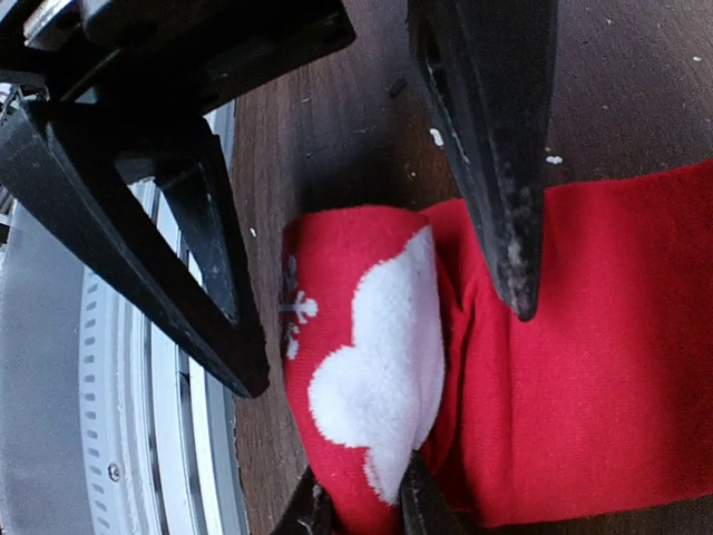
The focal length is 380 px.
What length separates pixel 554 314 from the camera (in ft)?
0.270

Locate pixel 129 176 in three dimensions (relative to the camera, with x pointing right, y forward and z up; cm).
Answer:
(-5.4, 7.6, 2.1)

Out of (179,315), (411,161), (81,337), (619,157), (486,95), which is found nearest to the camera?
(486,95)

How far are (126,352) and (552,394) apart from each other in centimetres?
18.7

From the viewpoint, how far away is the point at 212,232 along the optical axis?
9.1 centimetres

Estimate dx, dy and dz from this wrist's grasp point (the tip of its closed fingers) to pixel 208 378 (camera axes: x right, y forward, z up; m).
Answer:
(-0.062, 0.046, 0.010)

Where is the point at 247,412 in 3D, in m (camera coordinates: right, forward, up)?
(-0.041, 0.125, -0.053)

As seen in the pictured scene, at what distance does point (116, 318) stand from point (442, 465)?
0.585 ft

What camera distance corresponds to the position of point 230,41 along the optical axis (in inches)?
2.66

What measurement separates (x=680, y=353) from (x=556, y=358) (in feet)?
0.106

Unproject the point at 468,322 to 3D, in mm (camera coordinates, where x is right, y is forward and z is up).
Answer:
(26, 91, -14)

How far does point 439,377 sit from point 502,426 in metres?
0.020

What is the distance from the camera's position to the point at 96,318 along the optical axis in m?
0.187

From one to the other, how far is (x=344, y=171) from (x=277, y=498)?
0.383ft

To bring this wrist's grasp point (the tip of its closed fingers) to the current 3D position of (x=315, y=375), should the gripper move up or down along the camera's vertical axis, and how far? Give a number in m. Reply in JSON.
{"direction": "up", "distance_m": 0.032}

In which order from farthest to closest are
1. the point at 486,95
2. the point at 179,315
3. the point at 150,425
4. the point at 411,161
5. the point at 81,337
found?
the point at 81,337 → the point at 150,425 → the point at 411,161 → the point at 179,315 → the point at 486,95

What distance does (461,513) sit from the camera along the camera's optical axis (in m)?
0.082

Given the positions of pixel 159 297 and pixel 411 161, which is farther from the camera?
pixel 411 161

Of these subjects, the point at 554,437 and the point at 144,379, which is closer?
the point at 554,437

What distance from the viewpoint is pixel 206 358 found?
71mm

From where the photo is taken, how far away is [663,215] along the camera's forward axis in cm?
7.4

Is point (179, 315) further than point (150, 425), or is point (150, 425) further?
point (150, 425)

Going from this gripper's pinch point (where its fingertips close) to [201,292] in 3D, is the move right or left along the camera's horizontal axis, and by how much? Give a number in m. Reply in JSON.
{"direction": "left", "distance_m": 0.034}

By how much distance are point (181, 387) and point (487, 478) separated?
4.97 inches

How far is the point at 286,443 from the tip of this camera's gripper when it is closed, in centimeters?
3.5

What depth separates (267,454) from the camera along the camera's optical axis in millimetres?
117

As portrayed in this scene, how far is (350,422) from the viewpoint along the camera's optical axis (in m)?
0.071
